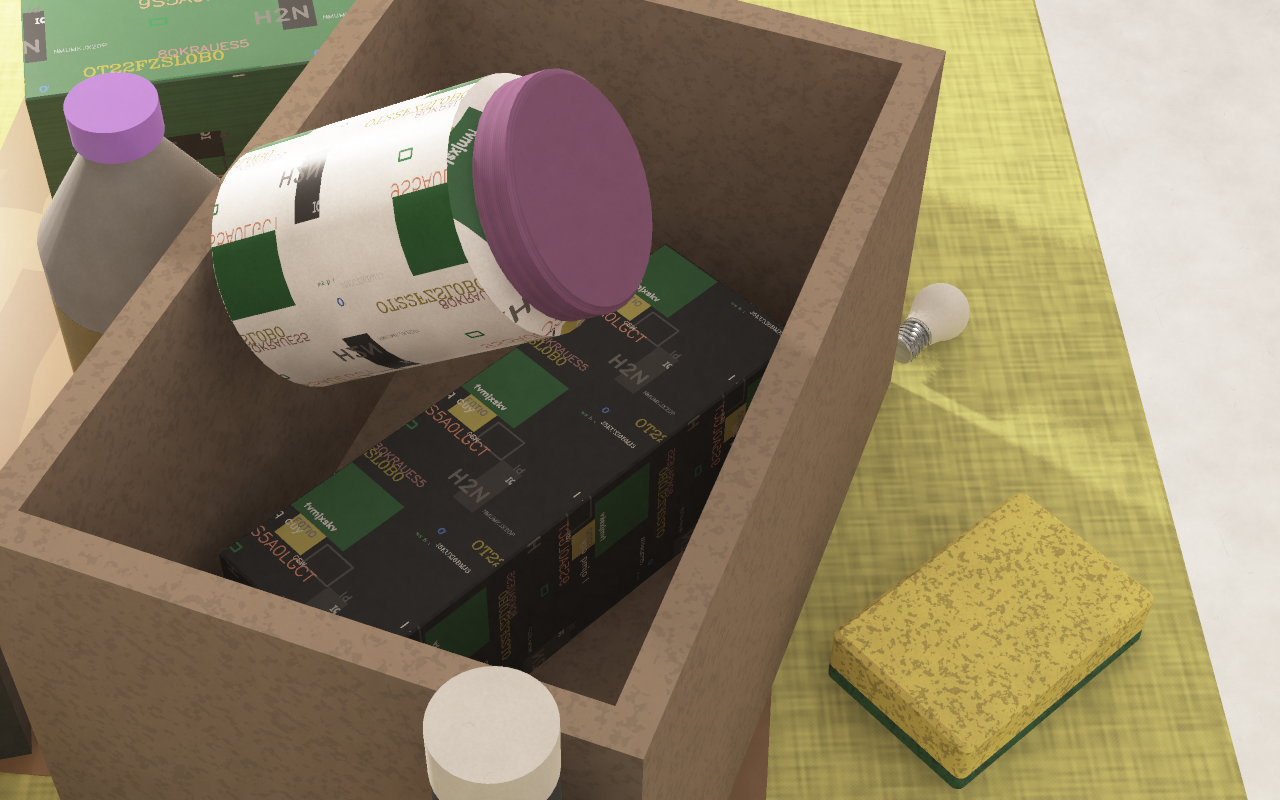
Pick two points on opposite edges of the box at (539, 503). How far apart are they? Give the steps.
True span ≈ 9.9 cm
Edge pixels: (459, 387), (611, 607)
Span in the image = √((611 − 459)² + (607 − 387)²) = 267 px
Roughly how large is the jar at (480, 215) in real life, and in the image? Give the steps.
True span ≈ 13.3 cm
Edge pixels: (217, 281), (645, 175)
Span in the image = √((645 − 217)² + (281 − 175)²) = 441 px
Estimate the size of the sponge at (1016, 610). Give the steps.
True span ≈ 10.2 cm
Edge pixels: (882, 723), (1091, 547)
Span in the image = √((1091 − 882)² + (723 − 547)²) = 273 px
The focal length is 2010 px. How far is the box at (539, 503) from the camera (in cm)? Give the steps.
Distance from the camera = focal length × true span / span in the image = 2010 × 9.9 / 267 = 74.5 cm
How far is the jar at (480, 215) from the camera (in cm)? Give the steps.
Distance from the camera = focal length × true span / span in the image = 2010 × 13.3 / 441 = 60.6 cm
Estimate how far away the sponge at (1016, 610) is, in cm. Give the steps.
Distance from the camera = focal length × true span / span in the image = 2010 × 10.2 / 273 = 75.1 cm
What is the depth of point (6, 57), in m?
0.943
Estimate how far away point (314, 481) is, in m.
0.758
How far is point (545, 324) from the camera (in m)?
0.584
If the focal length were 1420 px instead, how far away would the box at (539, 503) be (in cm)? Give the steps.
Distance from the camera = focal length × true span / span in the image = 1420 × 9.9 / 267 = 52.7 cm
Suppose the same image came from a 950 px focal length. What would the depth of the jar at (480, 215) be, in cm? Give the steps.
Distance from the camera = focal length × true span / span in the image = 950 × 13.3 / 441 = 28.7 cm
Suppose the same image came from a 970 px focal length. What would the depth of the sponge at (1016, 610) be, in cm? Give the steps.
Distance from the camera = focal length × true span / span in the image = 970 × 10.2 / 273 = 36.2 cm
